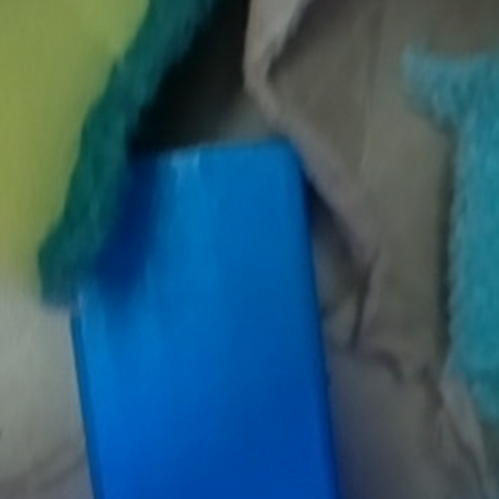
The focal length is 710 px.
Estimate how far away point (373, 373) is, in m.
0.100
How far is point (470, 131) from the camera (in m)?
0.082
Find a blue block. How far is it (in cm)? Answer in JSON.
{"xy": [195, 313], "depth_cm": 8.4}
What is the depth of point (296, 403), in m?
0.084
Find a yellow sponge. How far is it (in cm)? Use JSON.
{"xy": [20, 3], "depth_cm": 6.2}
